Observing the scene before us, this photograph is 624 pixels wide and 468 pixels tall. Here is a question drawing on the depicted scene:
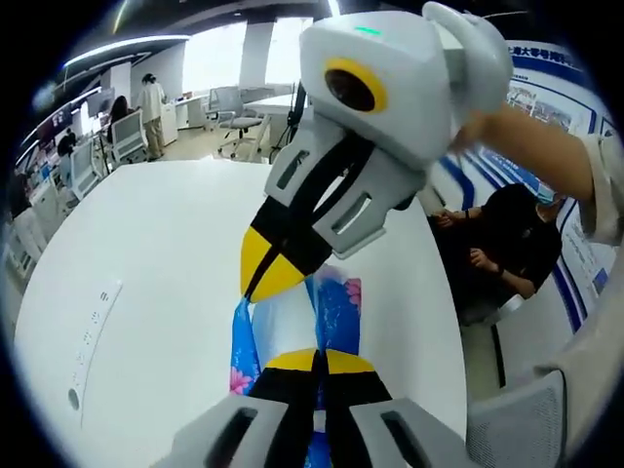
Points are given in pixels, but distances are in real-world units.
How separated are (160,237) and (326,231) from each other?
0.362 meters

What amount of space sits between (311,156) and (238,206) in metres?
0.328

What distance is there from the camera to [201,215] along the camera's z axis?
35.2 cm

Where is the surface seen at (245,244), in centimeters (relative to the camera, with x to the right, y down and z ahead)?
(-4.7, -0.6, 12.1)

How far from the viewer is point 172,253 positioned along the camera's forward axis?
282 mm

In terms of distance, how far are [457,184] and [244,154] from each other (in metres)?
2.475

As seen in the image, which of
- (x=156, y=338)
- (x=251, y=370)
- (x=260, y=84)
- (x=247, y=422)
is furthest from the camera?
(x=260, y=84)

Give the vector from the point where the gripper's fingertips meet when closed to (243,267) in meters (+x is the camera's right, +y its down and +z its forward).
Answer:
(-0.048, -0.042, 0.000)

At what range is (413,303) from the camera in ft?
0.964

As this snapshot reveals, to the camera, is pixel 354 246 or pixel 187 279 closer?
pixel 354 246

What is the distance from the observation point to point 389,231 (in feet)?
1.316

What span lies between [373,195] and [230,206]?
0.360 meters

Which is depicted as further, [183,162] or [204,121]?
[204,121]

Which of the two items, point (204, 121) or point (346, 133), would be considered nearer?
point (346, 133)

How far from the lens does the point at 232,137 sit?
2414 mm

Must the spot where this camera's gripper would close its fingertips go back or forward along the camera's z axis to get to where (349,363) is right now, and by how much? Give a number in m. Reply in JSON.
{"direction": "back", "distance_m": 0.037}

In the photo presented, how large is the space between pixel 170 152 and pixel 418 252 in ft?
11.243

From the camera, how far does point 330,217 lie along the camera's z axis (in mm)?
107

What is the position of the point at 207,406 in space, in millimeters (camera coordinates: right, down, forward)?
(-128, 169, 156)

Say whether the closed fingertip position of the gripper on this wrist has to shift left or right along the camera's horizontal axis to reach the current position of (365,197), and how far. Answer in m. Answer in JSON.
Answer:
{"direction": "right", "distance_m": 0.025}

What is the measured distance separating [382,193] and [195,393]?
266 mm

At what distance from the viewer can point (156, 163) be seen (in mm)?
504

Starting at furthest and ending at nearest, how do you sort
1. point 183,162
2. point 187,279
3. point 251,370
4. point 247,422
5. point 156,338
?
point 183,162 → point 187,279 → point 156,338 → point 251,370 → point 247,422

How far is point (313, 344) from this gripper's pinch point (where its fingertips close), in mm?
123

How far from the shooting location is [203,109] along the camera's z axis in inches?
104.13

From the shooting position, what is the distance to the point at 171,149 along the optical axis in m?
2.251

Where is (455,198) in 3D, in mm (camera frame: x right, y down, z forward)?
(1508, -629, 1900)
